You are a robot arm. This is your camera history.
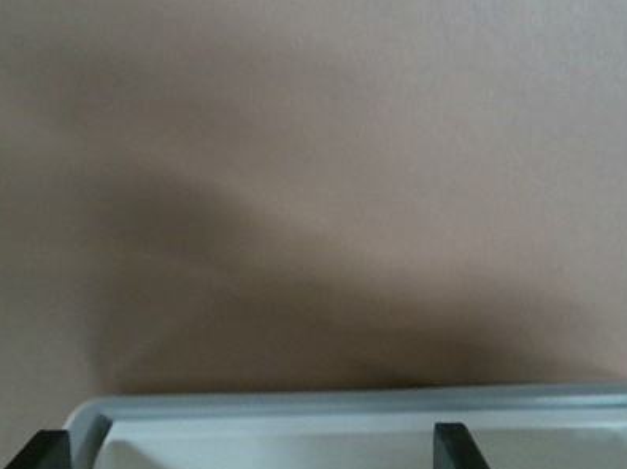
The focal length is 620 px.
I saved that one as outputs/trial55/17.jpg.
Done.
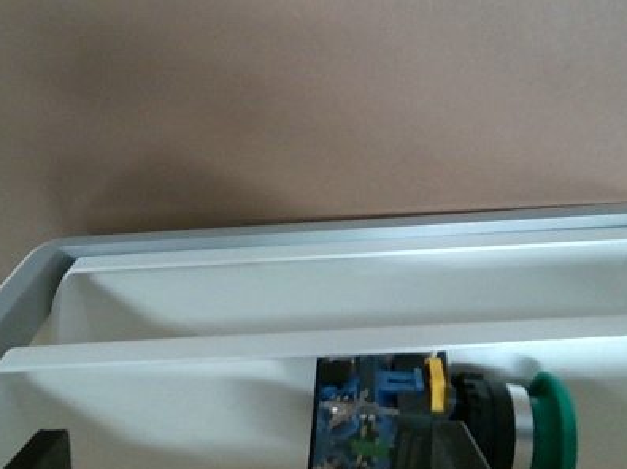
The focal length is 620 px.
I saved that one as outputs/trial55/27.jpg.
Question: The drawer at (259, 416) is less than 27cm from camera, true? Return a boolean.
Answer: true

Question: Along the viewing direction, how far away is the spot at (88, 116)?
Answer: Depth: 25.5cm.

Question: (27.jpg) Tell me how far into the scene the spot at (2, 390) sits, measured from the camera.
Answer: Depth: 19.8cm.

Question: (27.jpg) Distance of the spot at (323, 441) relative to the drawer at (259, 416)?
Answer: Estimated: 2.8cm.

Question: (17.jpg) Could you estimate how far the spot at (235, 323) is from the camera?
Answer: Close to 29.5cm.

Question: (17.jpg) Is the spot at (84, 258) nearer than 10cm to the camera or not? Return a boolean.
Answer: false

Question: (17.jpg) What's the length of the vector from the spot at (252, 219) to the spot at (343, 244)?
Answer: They're about 4.2cm apart.

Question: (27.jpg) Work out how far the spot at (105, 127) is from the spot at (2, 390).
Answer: It's about 11.4cm.

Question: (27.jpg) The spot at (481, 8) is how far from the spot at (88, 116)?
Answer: 16.5cm

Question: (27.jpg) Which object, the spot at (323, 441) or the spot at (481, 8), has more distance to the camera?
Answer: The more distant is the spot at (481, 8).

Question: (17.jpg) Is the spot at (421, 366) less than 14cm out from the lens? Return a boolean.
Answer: false

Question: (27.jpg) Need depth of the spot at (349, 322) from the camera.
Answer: 26.5cm or so.

